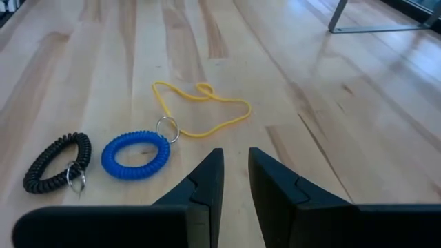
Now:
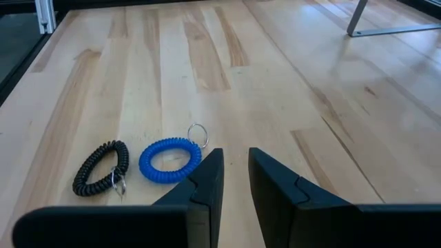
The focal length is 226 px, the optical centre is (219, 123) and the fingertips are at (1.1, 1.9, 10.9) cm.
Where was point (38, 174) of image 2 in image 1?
out of view
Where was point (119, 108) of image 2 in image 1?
[85, 97]
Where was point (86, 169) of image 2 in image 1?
[41, 163]
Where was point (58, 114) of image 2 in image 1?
[14, 101]
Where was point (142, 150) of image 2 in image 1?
[107, 143]
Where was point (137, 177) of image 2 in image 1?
[98, 173]
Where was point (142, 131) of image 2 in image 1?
[108, 123]
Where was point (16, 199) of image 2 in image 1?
out of view
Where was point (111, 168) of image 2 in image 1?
[69, 163]
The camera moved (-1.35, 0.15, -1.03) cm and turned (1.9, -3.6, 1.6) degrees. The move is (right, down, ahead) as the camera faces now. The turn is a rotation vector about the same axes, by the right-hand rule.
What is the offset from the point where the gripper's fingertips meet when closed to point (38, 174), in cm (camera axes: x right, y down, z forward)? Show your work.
Same point in image 1: out of view, so can't triangulate
Depth ≈ 20.0 cm
Right of the camera ≈ -16.3 cm
Down from the camera ≈ 4.6 cm
Offset = (right, down, depth) − fingertips = (-16.3, 4.6, 20.0) − (1.1, 1.9, 10.9) = (-17.4, 2.7, 9.1) cm
Is that point where the fingertips would close? no
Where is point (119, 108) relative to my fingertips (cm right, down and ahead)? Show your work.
Same point in image 1: (85, 97)
Lens distortion: small
Without the rotation = (85, 97) rotated by (-1.9, 3.6, -1.6) degrees = (103, 109)
Disparity in x = 103 − 119 = -16 px
Pixels from centre = 103 − 219 = -116 px
Depth = (focal length × move right − pixels from centre × move ahead) ÷ disparity = (226 × (-1.35) − (-116) × (-1.03)) ÷ (-16) = (-305.1 − 119.48) ÷ (-16) = -424.58 ÷ (-16) = 26.5 cm
Right of the camera = (x − centre x) × depth ÷ focal length = (119 − 219) × 26.5 ÷ 226 = -11.7 cm
Down from the camera = (y − centre y) × depth ÷ focal length = (108 − 123) × 26.5 ÷ 226 = -1.8 cm
Offset = (right, down, depth) − fingertips = (-11.7, -1.8, 26.5) − (1.1, 1.9, 10.9) = (-12.8, -3.7, 15.6) cm
Is that point where the fingertips would close? no
